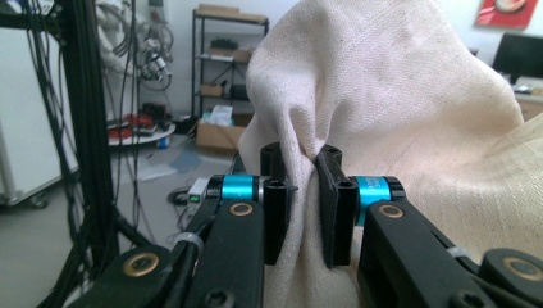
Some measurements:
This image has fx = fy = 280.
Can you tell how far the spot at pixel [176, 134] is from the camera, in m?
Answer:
Around 3.01 m
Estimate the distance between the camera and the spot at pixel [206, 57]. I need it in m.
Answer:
Around 2.82 m
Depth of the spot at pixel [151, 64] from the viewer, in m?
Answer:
Around 2.52 m
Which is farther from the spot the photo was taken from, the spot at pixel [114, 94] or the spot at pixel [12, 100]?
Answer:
The spot at pixel [114, 94]
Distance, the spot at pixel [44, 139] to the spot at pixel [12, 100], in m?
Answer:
Around 0.26 m
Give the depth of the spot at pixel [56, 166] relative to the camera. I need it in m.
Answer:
Around 1.69 m
